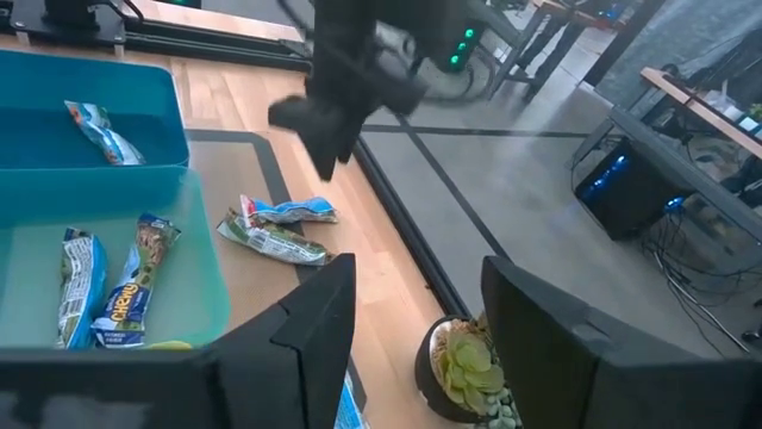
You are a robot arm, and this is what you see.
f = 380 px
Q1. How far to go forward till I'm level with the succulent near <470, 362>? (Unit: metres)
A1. 0.180

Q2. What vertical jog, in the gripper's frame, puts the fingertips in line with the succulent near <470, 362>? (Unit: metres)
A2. down by 0.196

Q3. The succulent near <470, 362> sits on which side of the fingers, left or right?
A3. right

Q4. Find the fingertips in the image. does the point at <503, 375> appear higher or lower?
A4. lower

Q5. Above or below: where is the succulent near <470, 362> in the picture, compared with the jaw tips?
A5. below

